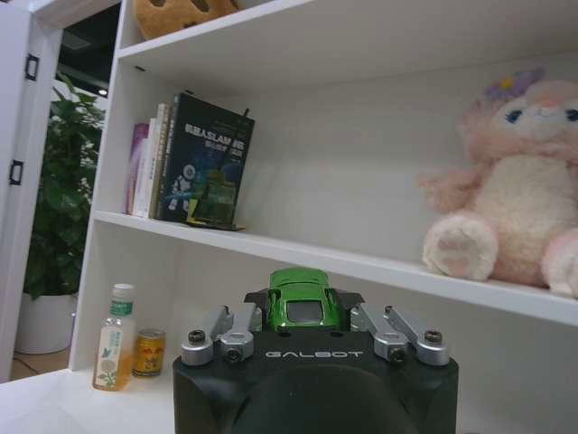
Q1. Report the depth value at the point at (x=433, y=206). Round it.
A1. 46 centimetres

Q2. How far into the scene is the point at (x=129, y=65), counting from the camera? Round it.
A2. 77 centimetres

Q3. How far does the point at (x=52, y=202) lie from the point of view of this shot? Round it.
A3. 224 centimetres

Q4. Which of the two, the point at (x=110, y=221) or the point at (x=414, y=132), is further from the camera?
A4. the point at (x=110, y=221)

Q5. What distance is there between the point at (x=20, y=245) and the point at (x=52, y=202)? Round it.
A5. 48 centimetres

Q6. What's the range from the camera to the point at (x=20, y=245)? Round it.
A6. 184 centimetres

